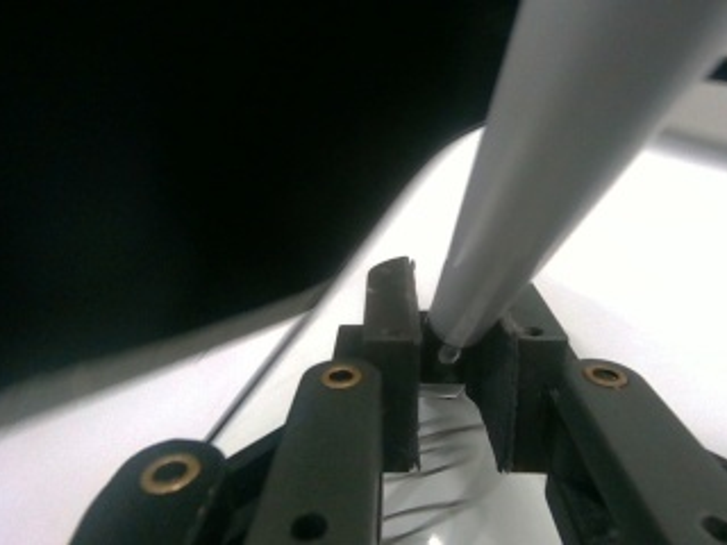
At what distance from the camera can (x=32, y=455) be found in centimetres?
29.9

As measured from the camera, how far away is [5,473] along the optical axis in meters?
0.290

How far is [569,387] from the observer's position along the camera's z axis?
6.9cm

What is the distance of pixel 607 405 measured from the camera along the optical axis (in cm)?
6.4

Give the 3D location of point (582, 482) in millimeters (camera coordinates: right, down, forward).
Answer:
(31, 29, 67)

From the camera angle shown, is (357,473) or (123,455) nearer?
(357,473)

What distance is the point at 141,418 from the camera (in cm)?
32.1

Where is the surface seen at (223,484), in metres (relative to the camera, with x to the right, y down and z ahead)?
(-0.016, 0.025, 0.059)

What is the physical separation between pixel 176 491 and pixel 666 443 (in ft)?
0.187

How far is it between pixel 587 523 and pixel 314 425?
3.9 cm

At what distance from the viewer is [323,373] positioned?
7.4 cm

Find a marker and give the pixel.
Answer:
[555, 148]

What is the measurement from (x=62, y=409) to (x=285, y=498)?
0.337 metres

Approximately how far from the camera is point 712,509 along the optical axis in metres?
0.047

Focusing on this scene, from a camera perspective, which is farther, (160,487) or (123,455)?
(123,455)

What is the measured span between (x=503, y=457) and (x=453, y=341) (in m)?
0.022

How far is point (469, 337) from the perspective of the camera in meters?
0.088
